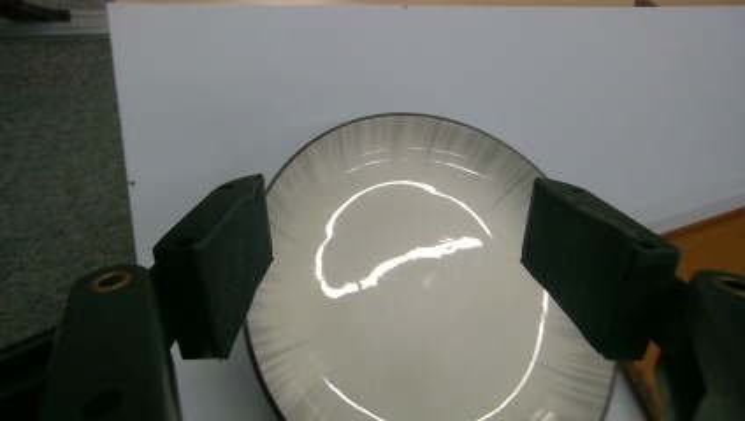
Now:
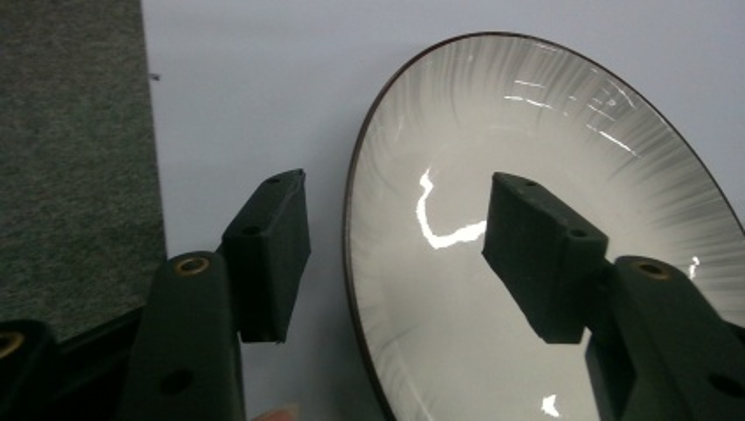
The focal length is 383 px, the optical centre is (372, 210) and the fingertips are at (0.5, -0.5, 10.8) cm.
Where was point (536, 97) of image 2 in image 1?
[420, 156]
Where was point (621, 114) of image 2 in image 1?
[490, 159]
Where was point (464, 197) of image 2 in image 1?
[364, 241]
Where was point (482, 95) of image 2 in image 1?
[370, 159]
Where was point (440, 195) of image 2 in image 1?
[339, 241]
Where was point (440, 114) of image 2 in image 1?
[336, 178]
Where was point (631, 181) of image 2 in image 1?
[509, 209]
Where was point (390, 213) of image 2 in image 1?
[290, 261]
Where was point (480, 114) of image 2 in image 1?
[373, 173]
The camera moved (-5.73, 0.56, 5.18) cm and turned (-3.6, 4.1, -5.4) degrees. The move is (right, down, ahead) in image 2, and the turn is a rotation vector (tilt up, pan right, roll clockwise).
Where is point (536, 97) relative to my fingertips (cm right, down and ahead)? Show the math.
In image 1: (420, 156)
Lens distortion: small
Without the rotation = (420, 156) rotated by (3.6, -4.1, 5.4) degrees = (399, 135)
Parallax in x = 399 − 536 = -137 px
Pixels from centre = 399 − 372 = 27 px
Depth = (focal length × move right − pixels from centre × move ahead) / parallax = (383 × (-5.73) − 27 × 5.18) / (-137) = (-2194.59 − 139.86) / (-137) = -2334.45 / (-137) = 17.0 cm
Right of the camera = (x − centre x) × depth / focal length = (536 − 372) × 17.0 / 383 = 7.3 cm
Down from the camera = (y − centre y) × depth / focal length = (97 − 210) × 17.0 / 383 = -5.0 cm
From the fingertips = (right, down, depth) − fingertips = (7.3, -5.0, 17.0) − (0.5, -0.5, 10.8) = (6.8, -4.5, 6.2) cm
Between the fingers? no
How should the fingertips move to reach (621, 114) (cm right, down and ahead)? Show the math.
In image 1: (490, 159)
Lens distortion: small
Without the rotation = (490, 159) rotated by (3.6, -4.1, 5.4) degrees = (467, 146)
Parallax in x = 467 − 621 = -154 px
Pixels from centre = 467 − 372 = 95 px
Depth = (focal length × move right − pixels from centre × move ahead) / parallax = (383 × (-5.73) − 95 × 5.18) / (-154) = (-2194.59 − 492.1) / (-154) = -2686.69 / (-154) = 17.4 cm
Right of the camera = (x − centre x) × depth / focal length = (621 − 372) × 17.4 / 383 = 11.3 cm
Down from the camera = (y − centre y) × depth / focal length = (114 − 210) × 17.4 / 383 = -4.4 cm
From the fingertips = (right, down, depth) − fingertips = (11.3, -4.4, 17.4) − (0.5, -0.5, 10.8) = (10.8, -3.9, 6.6) cm
Between the fingers? no
